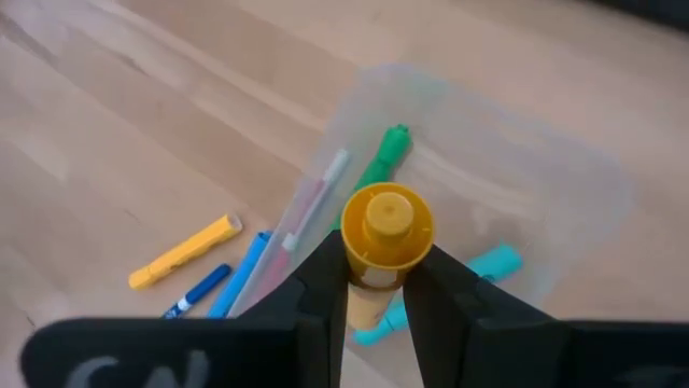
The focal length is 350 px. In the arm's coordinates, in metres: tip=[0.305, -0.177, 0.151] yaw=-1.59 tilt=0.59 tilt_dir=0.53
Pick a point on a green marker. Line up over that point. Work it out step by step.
Green marker: pixel (383, 162)
Going straight down, the gripper lands at: (425, 244)
Offset right in the picture ≈ -0.026 m
Offset up in the picture ≈ 0.059 m
Picture right, in the arm's axes = (cos(yaw), sin(yaw)) = (cos(-1.59), sin(-1.59)) = (-0.019, -1.000)
Picture up, in the arm's axes = (-sin(yaw), cos(yaw)) = (1.000, -0.019)
Move = offset right · picture right + offset up · picture up = -0.026 · (-0.019, -1.000) + 0.059 · (1.000, -0.019) = (0.059, 0.025) m
New position = tip + move = (0.305, -0.177) + (0.059, 0.025) = (0.364, -0.152) m
Distance to move = √(0.059² + 0.025²) = 0.064 m
Lined up already (within 0.02 m)? 0.064 ≥ 0.02, so no
